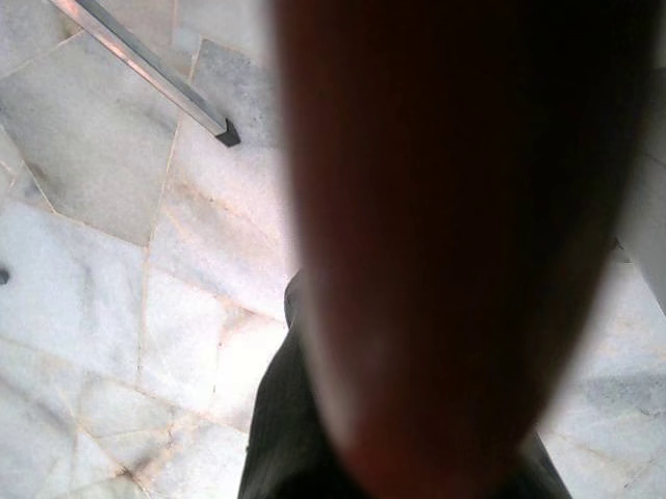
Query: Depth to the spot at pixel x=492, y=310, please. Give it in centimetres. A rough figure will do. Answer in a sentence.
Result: The spot at pixel x=492, y=310 appears at a camera distance of 10 cm.
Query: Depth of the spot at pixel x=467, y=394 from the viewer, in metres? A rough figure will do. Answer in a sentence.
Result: From the viewpoint of this photo, the spot at pixel x=467, y=394 is 0.07 m away.
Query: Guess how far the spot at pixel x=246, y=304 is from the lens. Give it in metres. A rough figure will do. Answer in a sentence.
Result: The camera is separated from the spot at pixel x=246, y=304 by 0.64 m.
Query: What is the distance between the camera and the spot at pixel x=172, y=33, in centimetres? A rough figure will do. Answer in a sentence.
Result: In this image, the depth of the spot at pixel x=172, y=33 is roughly 52 cm.
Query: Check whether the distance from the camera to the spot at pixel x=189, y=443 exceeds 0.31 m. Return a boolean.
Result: True
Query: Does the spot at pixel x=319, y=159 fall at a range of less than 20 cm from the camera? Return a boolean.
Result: True
